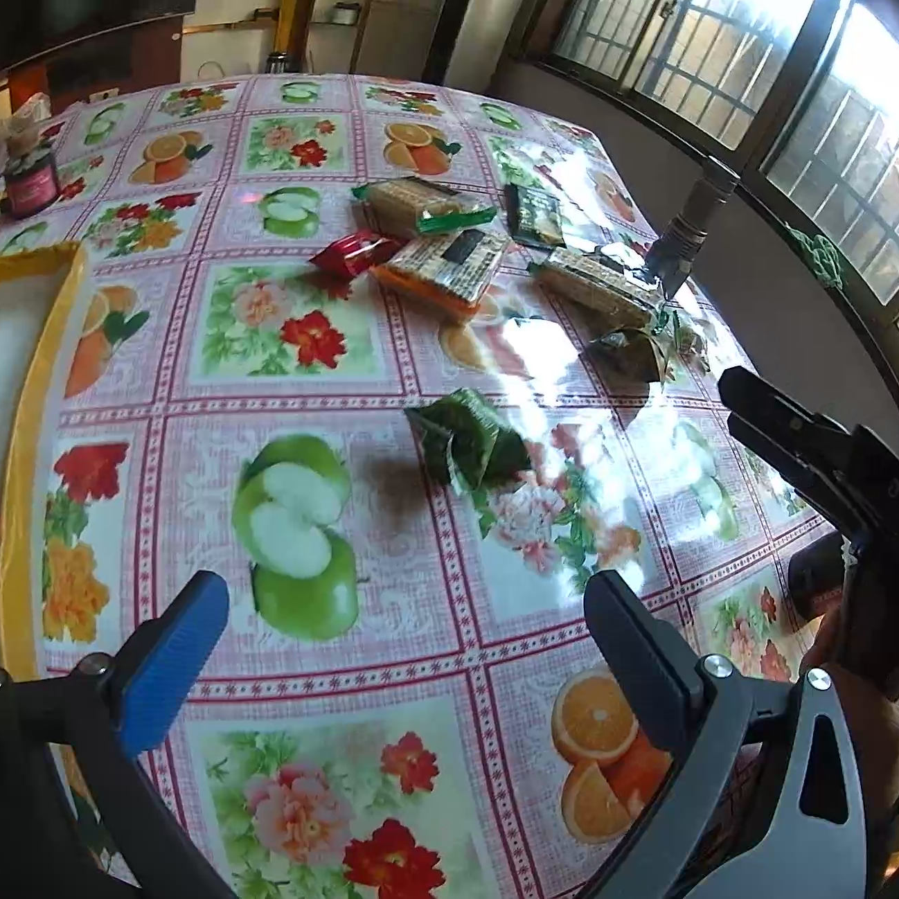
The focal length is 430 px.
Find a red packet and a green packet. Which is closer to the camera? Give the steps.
Red packet: pixel (357, 253), depth ≈ 23.0 cm
Green packet: pixel (468, 444), depth ≈ 16.6 cm
Comparison: 16.6 < 23.0
Answer: green packet
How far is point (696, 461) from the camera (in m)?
0.23
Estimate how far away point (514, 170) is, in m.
0.35
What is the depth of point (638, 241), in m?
0.38
